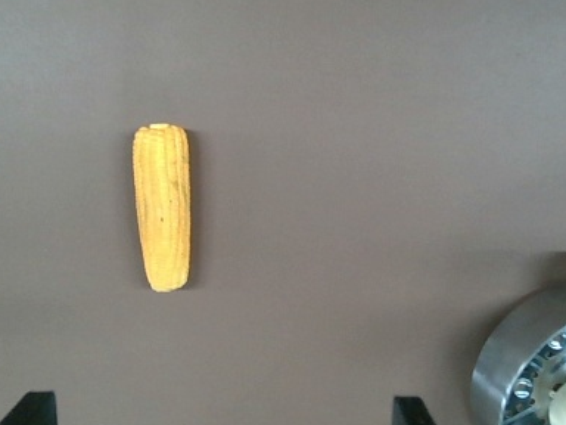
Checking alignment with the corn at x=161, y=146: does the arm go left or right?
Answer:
Left.
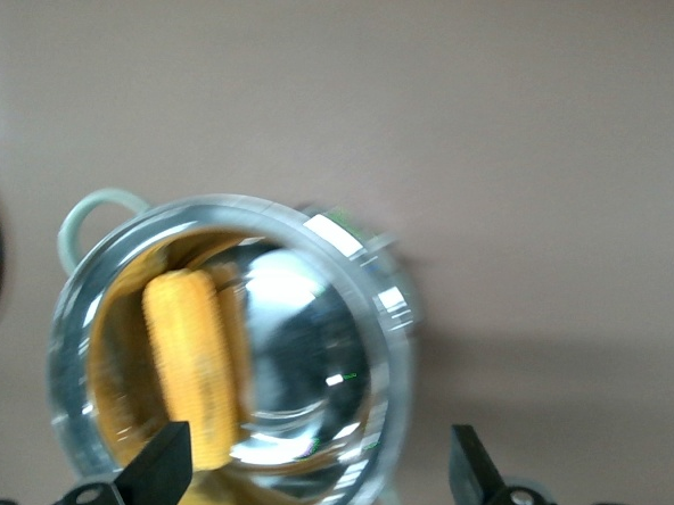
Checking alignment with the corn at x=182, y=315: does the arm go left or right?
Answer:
Left.
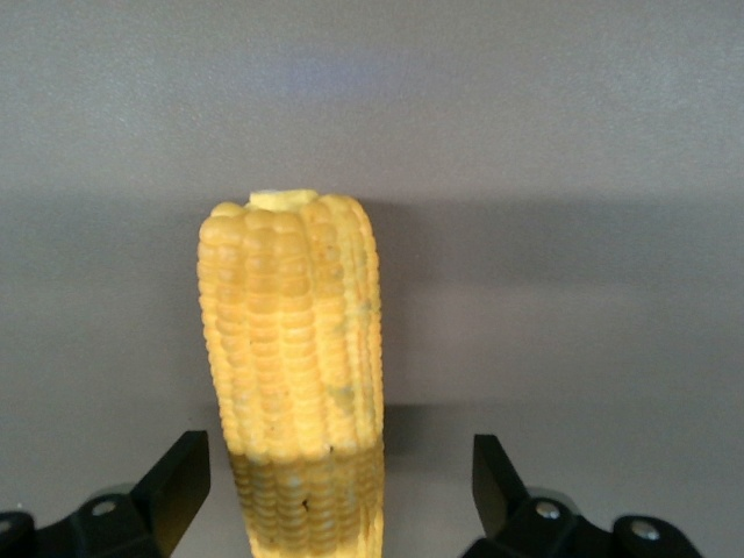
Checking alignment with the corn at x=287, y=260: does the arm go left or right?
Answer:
Left.
